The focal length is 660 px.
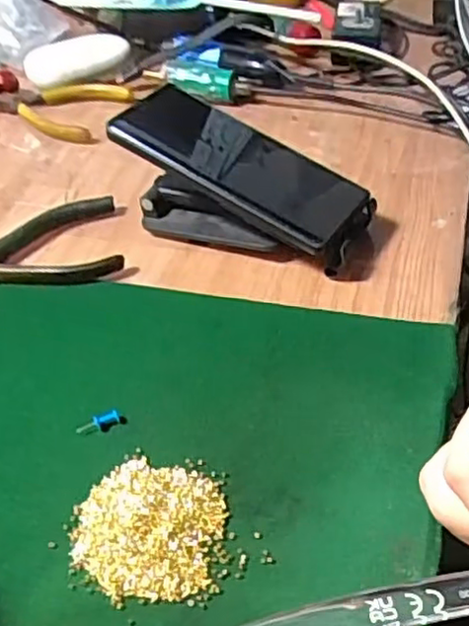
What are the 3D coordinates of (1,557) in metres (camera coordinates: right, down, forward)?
(-0.109, 0.117, 0.318)

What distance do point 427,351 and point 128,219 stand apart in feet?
0.796

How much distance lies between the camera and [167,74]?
633mm

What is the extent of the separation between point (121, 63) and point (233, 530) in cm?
47.9

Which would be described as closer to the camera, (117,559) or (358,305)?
(117,559)

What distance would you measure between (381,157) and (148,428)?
0.306 meters

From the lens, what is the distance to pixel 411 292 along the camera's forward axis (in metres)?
0.422

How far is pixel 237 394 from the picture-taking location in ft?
1.233

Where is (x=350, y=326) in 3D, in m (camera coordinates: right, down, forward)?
(0.072, 0.010, 0.407)

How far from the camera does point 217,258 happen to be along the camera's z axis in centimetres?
47.3

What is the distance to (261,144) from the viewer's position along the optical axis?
1.533 feet

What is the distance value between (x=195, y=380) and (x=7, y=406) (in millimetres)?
106

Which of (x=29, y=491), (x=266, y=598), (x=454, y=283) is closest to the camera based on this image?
(x=266, y=598)

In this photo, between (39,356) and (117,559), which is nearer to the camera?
(117,559)

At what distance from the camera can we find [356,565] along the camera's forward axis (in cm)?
28.7

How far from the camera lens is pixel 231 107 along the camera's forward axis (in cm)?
62.5

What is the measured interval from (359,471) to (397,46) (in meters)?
0.503

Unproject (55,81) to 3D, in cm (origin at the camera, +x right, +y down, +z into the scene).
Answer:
(-14.6, -19.1, 65.1)

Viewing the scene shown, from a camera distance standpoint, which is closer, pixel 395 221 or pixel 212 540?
pixel 212 540

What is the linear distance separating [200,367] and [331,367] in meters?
0.077

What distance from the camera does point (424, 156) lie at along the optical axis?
0.547m

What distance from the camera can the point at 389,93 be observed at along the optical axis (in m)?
0.595

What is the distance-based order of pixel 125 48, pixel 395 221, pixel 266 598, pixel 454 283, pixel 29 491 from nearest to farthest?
pixel 266 598 → pixel 29 491 → pixel 454 283 → pixel 395 221 → pixel 125 48
